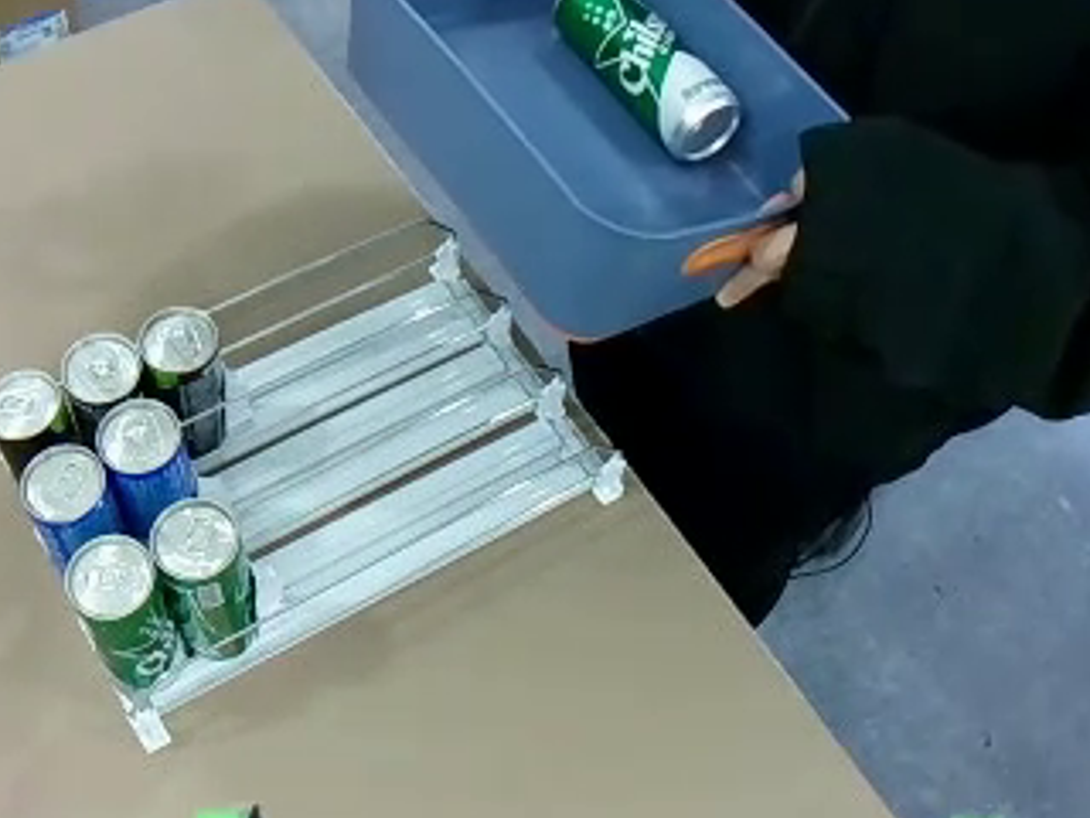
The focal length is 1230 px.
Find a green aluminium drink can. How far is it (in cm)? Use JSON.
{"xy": [682, 100], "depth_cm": 68.0}
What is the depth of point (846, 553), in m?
1.923
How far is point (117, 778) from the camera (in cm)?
73.9
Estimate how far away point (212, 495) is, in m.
0.837
